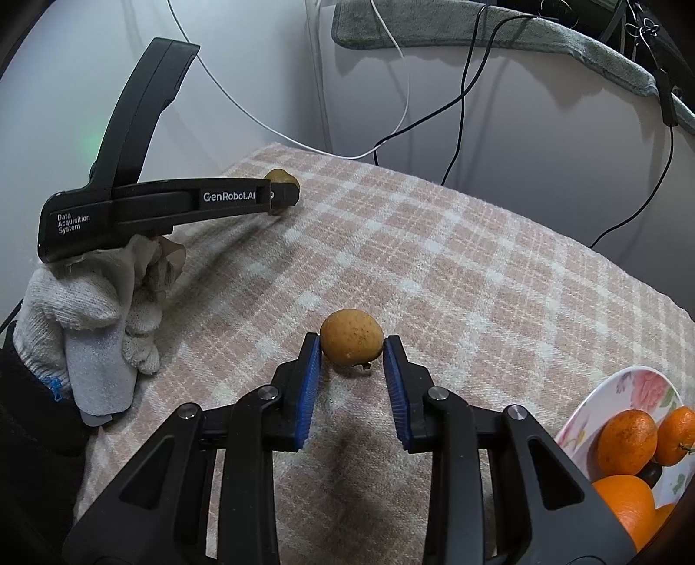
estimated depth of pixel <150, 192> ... 8 centimetres
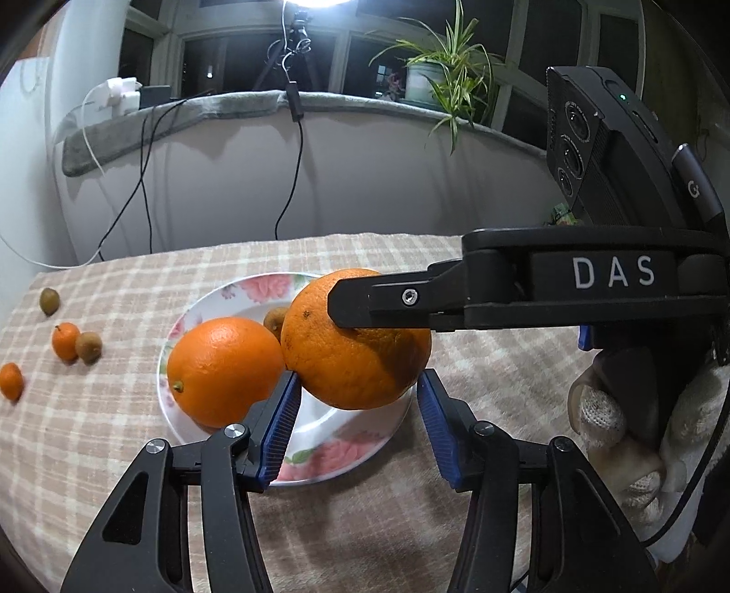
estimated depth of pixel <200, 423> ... 14 centimetres
